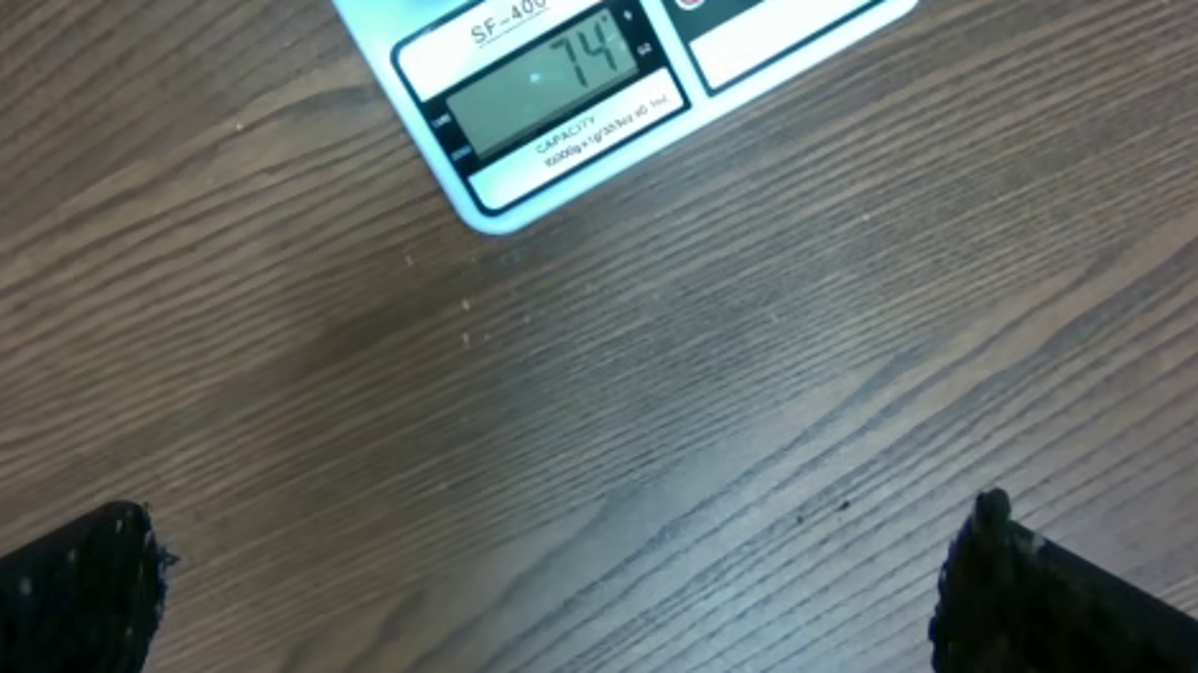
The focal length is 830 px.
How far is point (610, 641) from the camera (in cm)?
28.6
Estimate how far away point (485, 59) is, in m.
0.23
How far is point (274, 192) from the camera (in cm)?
25.6
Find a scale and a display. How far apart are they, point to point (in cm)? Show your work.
Scale: pixel (582, 1), depth ~ 23.0 cm
Display: pixel (577, 62), depth ~ 23.5 cm
Gap across the image ~ 1.6 cm
Depth gap = 23.5 - 23.0 = 0.5 cm
Straight-line distance = sqrt(gap across the image**2 + depth gap**2) = sqrt(1.6**2 + 0.5**2) = 1.7 cm
